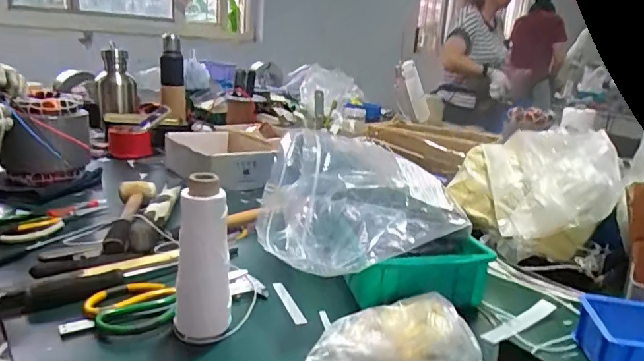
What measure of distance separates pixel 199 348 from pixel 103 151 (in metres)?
0.852

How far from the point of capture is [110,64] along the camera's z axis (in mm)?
1373

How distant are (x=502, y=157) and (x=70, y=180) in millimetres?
791

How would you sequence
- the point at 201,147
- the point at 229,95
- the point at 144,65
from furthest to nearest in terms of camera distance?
the point at 144,65 → the point at 229,95 → the point at 201,147

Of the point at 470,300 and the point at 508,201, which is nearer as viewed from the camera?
the point at 470,300

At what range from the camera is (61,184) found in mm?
934

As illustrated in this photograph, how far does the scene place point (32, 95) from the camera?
88.1 centimetres

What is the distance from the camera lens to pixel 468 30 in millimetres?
2027

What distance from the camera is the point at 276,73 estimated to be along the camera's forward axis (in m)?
2.128

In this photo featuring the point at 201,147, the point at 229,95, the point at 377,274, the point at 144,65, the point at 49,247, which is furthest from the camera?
the point at 144,65

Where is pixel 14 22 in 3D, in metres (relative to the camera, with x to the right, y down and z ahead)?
(-1.211, -0.623, 1.951)

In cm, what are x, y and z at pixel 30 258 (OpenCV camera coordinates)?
(-39.4, 10.5, 66.7)

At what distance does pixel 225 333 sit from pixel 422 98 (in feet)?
3.058

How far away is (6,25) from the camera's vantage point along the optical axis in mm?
2001

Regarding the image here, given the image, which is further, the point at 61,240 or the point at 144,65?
the point at 144,65

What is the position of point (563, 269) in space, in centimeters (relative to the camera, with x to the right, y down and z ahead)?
(34.9, 12.9, 71.5)

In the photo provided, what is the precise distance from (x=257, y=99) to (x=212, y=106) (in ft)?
0.450

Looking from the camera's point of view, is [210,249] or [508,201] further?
[508,201]

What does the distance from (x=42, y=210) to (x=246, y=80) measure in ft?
2.437

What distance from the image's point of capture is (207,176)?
0.493m

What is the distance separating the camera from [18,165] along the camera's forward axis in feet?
2.925

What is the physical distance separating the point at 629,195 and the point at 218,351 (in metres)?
0.543

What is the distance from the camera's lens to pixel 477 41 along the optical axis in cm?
204.4
